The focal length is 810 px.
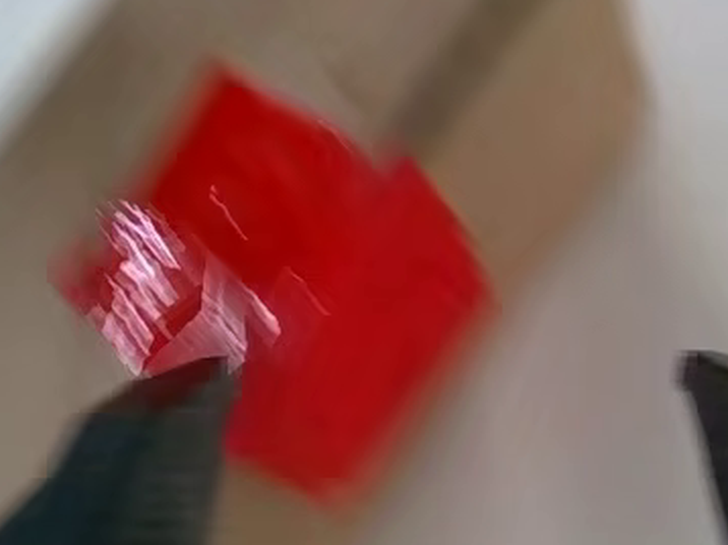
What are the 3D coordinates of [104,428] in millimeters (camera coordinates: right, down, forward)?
(-23, 14, 74)

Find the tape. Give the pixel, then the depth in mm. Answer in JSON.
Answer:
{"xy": [281, 299], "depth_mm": 119}

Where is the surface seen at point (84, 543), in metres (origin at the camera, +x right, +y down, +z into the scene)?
(-0.021, 0.020, 0.061)

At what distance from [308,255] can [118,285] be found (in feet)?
0.107

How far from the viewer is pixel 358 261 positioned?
122 millimetres

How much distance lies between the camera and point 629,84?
15.4cm

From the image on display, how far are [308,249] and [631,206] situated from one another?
0.251 feet

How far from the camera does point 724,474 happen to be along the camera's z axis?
3.43 inches

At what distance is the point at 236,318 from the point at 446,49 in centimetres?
5.2

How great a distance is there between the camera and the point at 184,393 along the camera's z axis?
84 millimetres

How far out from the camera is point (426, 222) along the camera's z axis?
0.130 m

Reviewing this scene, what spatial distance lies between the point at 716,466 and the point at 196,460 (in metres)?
0.058

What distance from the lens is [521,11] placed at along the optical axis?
12.7 centimetres

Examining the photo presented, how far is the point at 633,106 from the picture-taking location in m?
0.159

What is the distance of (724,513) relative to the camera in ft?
0.283
